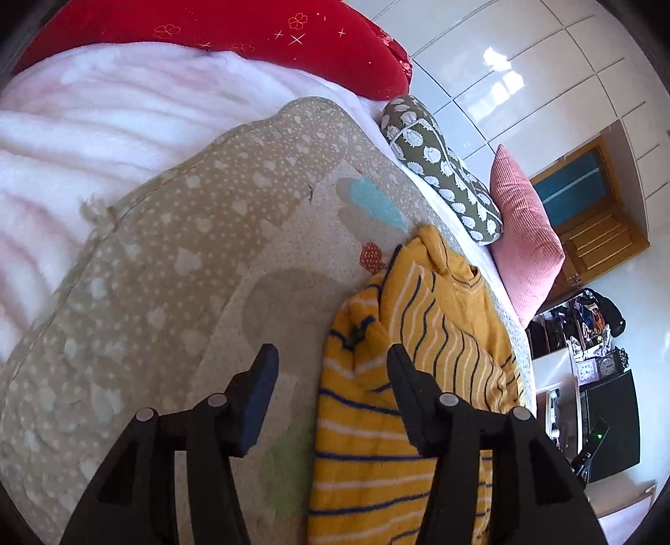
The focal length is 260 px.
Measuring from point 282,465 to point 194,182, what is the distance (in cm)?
19.2

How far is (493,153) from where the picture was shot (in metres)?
1.535

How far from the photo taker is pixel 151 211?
0.409 ft

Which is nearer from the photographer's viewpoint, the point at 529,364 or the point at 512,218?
the point at 512,218

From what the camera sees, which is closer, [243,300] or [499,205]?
[243,300]

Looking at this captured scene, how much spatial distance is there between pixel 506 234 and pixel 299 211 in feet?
1.869

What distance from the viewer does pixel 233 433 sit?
2.49 inches

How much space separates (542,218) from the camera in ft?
1.482

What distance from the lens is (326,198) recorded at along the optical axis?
0.249m

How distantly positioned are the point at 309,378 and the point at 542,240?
1.795ft

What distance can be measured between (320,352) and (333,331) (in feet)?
0.060

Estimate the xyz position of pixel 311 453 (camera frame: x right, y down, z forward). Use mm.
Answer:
(-14, 110, 139)

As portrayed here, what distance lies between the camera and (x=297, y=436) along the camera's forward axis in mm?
139

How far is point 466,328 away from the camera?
31.7cm

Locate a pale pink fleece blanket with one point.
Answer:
(84, 126)

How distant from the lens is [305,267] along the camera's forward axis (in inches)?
7.71

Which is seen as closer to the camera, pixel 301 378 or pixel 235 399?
pixel 235 399

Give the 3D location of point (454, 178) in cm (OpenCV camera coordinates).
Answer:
(25.5, -21.7, 46.8)
